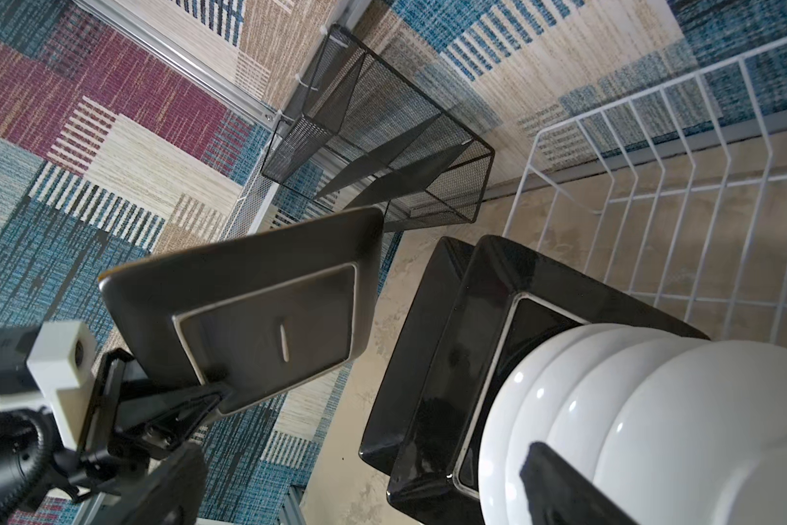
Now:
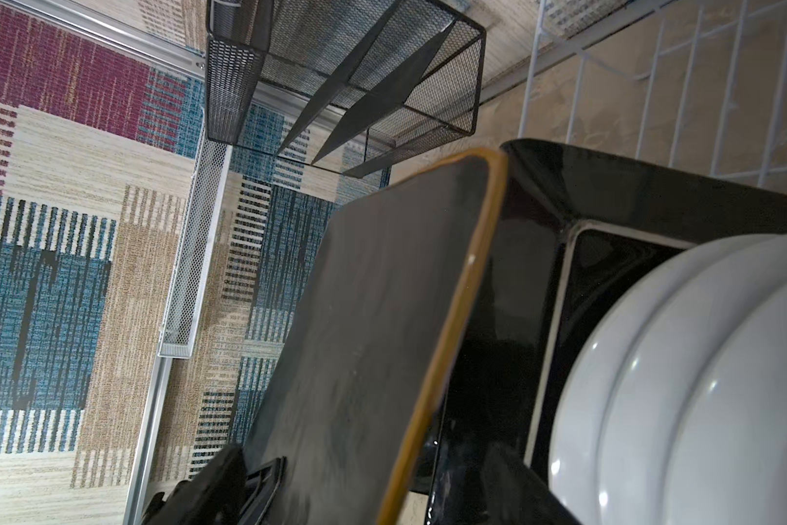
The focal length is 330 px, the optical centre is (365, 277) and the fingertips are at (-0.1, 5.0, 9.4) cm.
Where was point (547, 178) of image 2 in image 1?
[507, 262]
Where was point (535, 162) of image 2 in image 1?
[501, 251]
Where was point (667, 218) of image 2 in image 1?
[579, 304]
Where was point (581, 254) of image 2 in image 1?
[521, 314]
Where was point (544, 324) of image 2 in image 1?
[488, 359]
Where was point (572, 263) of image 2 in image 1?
[513, 318]
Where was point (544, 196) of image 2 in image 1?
[503, 272]
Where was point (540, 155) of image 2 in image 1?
[505, 247]
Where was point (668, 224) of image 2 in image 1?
[579, 308]
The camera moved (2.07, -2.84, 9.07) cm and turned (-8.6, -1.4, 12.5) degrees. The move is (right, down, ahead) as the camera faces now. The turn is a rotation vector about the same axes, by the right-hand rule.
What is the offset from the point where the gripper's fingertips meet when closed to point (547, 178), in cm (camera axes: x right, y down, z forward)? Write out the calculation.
In image 1: (507, 262)
Lens distortion: small
With the camera's turn undone = (507, 262) rotated by (8.6, 1.4, -12.5) degrees = (508, 179)
Disparity in x = 508 - 547 = -39 px
Pixels from centre = 508 - 365 = 143 px
Depth = (focal length * move right - pixels from centre * move ahead) / disparity = (330 * 2.07 - 143 * 9.07) / (-39) = (683.1 - 1297.01) / (-39) = -613.91 / (-39) = 15.7 cm
Right of the camera ≈ 8.7 cm
Down from the camera ≈ -4.4 cm
Offset = (right, down, depth) - fingertips = (8.7, -4.4, 15.7) - (-0.1, 5.0, 9.4) = (8.8, -9.4, 6.3) cm
If I closed now, would that point be between the fingertips? no
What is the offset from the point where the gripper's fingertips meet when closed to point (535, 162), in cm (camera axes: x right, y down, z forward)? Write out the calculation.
In image 1: (501, 251)
Lens distortion: small
With the camera's turn undone = (501, 251) rotated by (8.6, 1.4, -12.5) degrees = (500, 169)
Disparity in x = 500 - 535 = -35 px
Pixels from centre = 500 - 365 = 135 px
Depth = (focal length * move right - pixels from centre * move ahead) / disparity = (330 * 2.07 - 135 * 9.07) / (-35) = (683.1 - 1224.45) / (-35) = -541.35 / (-35) = 15.5 cm
Right of the camera ≈ 8.0 cm
Down from the camera ≈ -5.1 cm
Offset = (right, down, depth) - fingertips = (8.0, -5.1, 15.5) - (-0.1, 5.0, 9.4) = (8.1, -10.1, 6.1) cm
If I closed now, would that point be between the fingertips? no
